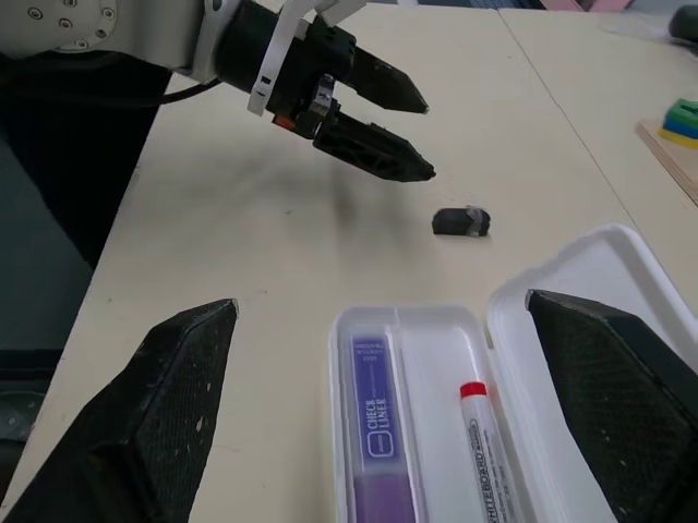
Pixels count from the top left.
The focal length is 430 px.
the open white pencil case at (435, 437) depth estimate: 0.225 m
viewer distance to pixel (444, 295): 0.282 m
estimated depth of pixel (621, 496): 0.070 m
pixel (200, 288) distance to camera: 0.268 m
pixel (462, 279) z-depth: 0.291 m
